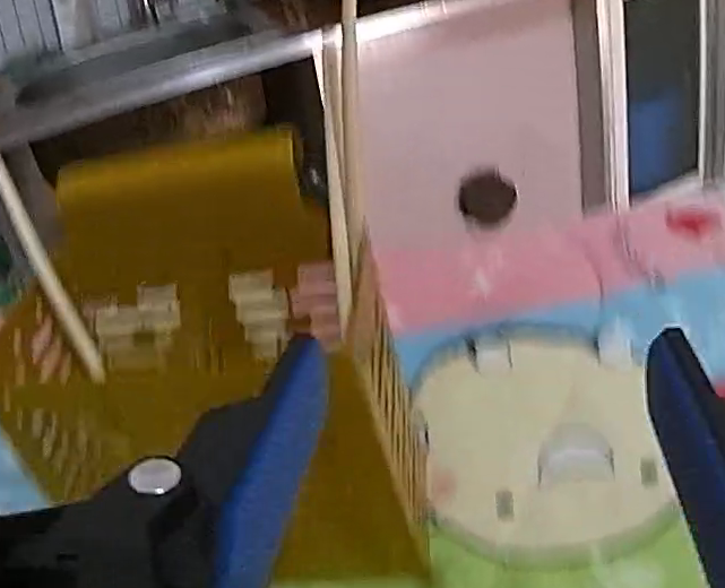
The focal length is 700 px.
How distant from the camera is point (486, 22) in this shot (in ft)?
3.924

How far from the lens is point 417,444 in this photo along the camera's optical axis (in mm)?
310

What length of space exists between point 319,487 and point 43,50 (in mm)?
1472

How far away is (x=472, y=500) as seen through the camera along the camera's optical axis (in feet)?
0.974

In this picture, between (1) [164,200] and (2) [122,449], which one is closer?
(2) [122,449]

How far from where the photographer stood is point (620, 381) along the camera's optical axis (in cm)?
32.4

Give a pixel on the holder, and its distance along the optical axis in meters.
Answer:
(210, 311), 0.293 meters

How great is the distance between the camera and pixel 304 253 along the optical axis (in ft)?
0.899

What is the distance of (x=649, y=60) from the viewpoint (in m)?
1.321

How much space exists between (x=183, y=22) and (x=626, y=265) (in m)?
1.199

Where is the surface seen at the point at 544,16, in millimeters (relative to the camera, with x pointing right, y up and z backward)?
(347, 534, -1238)

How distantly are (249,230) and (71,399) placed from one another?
0.315 ft

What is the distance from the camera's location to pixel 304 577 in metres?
0.276

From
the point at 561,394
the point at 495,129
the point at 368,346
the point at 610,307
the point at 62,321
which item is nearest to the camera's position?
the point at 368,346

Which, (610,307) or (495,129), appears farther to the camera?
(495,129)

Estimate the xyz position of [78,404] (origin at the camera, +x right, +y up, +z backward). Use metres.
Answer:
(-0.099, -0.041, -0.228)

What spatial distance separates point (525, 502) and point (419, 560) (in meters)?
0.055

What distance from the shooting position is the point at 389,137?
123.9 cm
